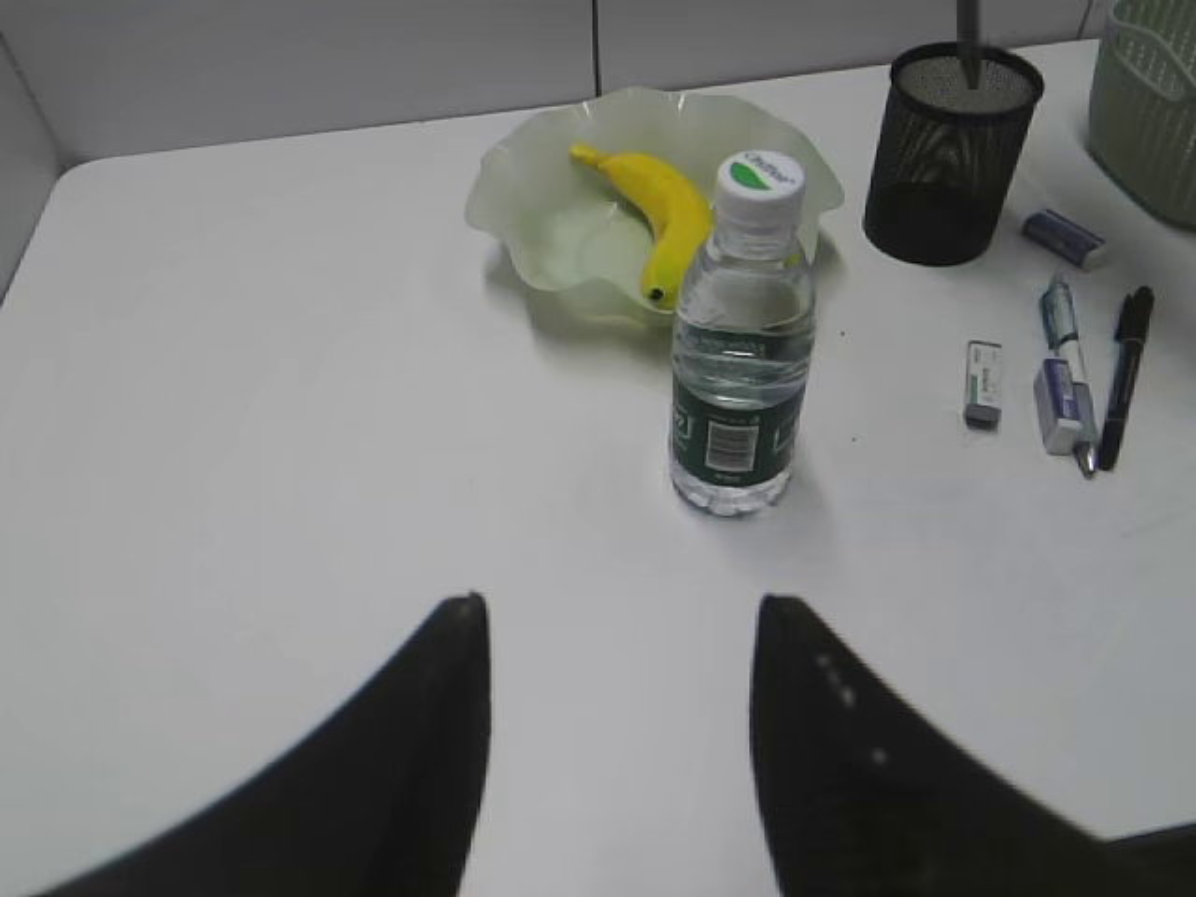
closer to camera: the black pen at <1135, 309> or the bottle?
The bottle.
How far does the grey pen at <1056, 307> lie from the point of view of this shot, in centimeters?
51.4 cm.
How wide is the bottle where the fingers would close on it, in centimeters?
5.5 cm.
